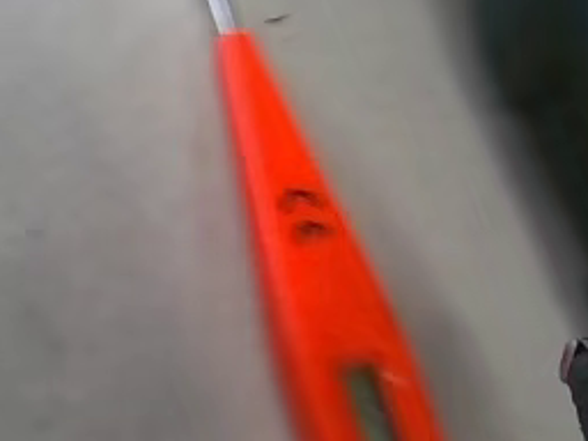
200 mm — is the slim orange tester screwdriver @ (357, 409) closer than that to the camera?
yes
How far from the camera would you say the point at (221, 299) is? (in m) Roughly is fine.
about 0.13 m
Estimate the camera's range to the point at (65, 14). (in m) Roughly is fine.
about 0.13 m
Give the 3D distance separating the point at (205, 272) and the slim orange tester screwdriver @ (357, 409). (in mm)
about 28 mm
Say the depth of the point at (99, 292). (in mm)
about 121 mm
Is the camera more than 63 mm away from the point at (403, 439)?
yes
